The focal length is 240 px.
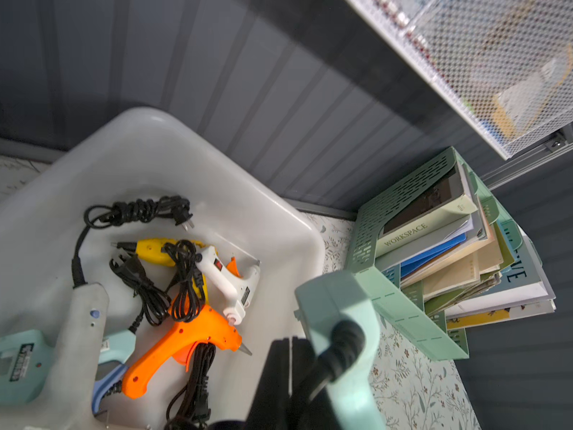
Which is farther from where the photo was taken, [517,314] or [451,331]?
[451,331]

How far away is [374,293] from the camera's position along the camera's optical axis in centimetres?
53.3

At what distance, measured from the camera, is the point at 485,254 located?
0.47 metres

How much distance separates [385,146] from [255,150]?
0.27m

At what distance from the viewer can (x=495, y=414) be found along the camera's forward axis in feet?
2.06

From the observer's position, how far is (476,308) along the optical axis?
1.817 ft

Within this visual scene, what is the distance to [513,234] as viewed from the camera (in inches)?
21.84

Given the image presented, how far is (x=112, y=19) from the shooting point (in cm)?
24.4

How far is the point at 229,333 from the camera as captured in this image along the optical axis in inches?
12.50

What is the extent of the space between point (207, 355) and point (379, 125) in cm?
44.2

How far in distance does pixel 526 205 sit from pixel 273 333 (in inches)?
29.10

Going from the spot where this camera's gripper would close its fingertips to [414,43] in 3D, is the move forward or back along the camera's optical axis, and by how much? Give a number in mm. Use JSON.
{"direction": "forward", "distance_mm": 88}

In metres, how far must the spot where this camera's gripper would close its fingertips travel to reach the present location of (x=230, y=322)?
0.25

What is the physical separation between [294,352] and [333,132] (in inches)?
15.94

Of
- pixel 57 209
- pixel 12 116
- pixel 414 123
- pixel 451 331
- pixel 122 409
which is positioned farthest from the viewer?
pixel 451 331

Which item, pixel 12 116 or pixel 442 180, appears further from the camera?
pixel 442 180

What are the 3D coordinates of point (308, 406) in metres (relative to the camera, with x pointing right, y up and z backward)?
(0.006, -0.046, -0.062)

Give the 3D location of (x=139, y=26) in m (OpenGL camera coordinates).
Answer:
(-0.154, 0.185, -0.253)

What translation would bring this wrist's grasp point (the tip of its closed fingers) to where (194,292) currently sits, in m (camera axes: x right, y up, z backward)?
(-0.113, -0.039, -0.202)

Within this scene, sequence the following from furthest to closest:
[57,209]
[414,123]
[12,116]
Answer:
[414,123] > [12,116] > [57,209]

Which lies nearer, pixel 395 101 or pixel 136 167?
pixel 136 167

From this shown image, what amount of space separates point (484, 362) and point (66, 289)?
934 millimetres

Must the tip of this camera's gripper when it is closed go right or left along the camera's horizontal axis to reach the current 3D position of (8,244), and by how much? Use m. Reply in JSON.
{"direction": "left", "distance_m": 0.221}

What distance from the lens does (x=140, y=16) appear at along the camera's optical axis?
0.807 ft

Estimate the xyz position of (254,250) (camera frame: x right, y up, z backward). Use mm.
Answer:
(-58, -60, -437)

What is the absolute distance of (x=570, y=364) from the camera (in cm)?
53.7

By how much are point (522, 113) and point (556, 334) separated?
0.59 m
